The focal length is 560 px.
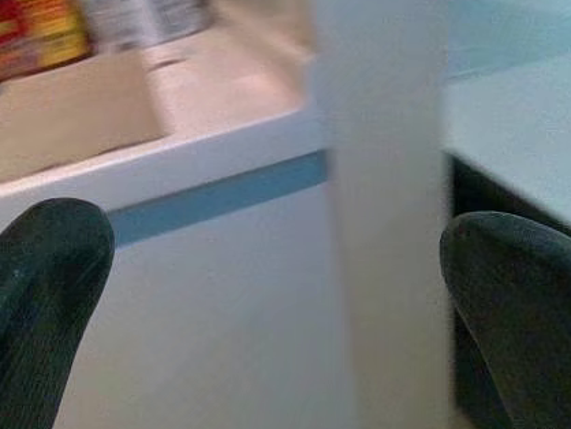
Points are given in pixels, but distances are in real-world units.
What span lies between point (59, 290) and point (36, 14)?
0.607m

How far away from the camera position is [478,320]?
9.8 cm

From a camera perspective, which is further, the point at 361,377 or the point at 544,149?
the point at 361,377

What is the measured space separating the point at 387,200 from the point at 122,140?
0.200 meters

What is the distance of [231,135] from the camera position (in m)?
0.361

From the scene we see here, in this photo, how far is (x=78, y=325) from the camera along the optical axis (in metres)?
0.088

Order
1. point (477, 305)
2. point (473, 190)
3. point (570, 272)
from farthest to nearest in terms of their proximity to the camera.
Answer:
point (473, 190) → point (477, 305) → point (570, 272)

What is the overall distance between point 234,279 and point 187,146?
11.5 cm

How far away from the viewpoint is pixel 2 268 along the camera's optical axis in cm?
6.9

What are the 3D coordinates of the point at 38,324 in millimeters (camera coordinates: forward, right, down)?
(71, -32, 14)

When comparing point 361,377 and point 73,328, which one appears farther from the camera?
point 361,377

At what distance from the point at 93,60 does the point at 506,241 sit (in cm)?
60.3

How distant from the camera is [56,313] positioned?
0.253ft

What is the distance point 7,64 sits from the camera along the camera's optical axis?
23.43 inches

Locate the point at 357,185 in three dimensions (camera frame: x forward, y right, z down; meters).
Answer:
(0.414, 0.052, -0.022)

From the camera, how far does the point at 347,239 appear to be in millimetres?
437

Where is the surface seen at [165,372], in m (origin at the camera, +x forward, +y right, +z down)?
(0.442, -0.094, 0.124)

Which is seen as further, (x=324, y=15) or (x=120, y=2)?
(x=120, y=2)

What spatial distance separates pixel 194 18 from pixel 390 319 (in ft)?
1.289

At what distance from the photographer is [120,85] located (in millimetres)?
502

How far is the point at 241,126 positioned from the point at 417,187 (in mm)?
150

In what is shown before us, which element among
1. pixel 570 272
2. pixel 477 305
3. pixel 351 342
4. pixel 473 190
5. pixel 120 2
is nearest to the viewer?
pixel 570 272

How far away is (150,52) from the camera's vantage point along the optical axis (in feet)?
1.932
